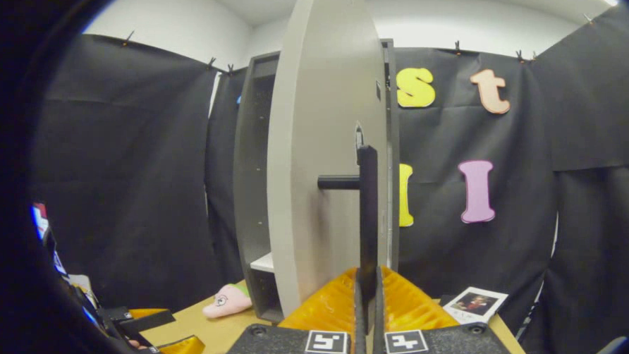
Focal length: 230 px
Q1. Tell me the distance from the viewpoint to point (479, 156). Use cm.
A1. 67.1 cm.

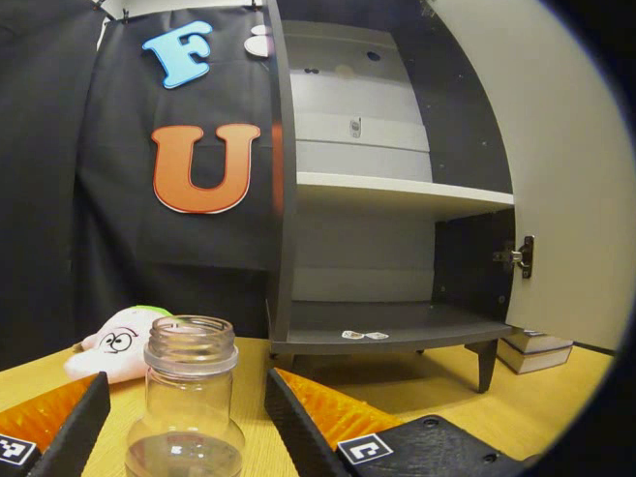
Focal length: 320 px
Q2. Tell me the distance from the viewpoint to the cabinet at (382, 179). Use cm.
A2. 36.1 cm.

